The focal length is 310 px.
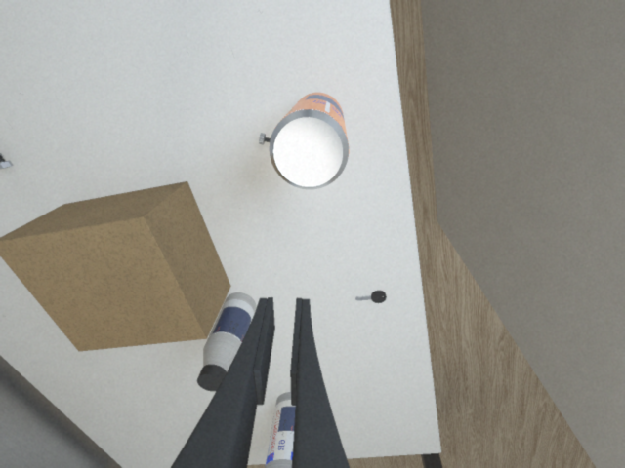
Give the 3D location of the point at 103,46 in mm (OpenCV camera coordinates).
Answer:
(-202, -181, 295)

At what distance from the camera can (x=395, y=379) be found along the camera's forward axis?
0.509 m

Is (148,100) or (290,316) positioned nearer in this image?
(148,100)

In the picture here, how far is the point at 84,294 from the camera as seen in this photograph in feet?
1.067

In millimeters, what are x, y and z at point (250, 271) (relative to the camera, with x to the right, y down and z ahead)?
(-85, 51, 417)

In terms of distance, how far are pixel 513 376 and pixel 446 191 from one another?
1.432 m

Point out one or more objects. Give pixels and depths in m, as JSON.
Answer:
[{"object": "box", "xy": [122, 268], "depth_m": 0.304}, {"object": "can", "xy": [311, 142], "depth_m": 0.196}, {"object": "bottle", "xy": [226, 339], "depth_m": 0.364}, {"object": "bolt", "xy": [263, 138], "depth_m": 0.317}, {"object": "key", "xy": [374, 296], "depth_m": 0.421}]

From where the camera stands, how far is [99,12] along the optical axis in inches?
11.08

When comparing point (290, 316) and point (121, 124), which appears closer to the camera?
point (121, 124)

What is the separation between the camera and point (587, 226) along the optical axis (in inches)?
17.52

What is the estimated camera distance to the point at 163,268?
301mm

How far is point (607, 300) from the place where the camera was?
43.4 centimetres

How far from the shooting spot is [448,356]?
5.875 ft

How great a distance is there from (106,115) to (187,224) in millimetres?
142

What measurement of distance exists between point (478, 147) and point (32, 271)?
881 millimetres

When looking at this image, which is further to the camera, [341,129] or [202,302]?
[202,302]

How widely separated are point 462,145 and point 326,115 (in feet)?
2.720

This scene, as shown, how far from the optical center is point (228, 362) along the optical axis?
35.3cm
